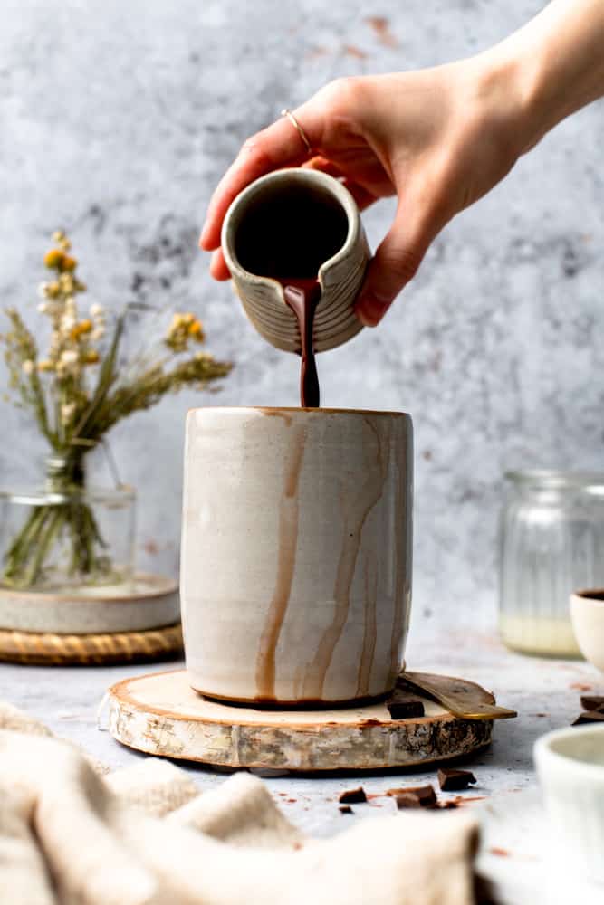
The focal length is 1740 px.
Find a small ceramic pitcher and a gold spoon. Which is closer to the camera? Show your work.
Small ceramic pitcher: pixel (291, 245), depth ≈ 78.0 cm
Gold spoon: pixel (455, 696), depth ≈ 69.1 cm
Depths: 69.1 < 78.0
Closer to the camera: gold spoon
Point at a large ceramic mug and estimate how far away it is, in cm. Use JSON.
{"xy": [297, 552], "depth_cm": 66.6}
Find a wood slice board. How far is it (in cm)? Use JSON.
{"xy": [282, 732], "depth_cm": 63.9}
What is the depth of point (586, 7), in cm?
77.4
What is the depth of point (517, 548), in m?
0.99
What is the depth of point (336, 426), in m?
0.67
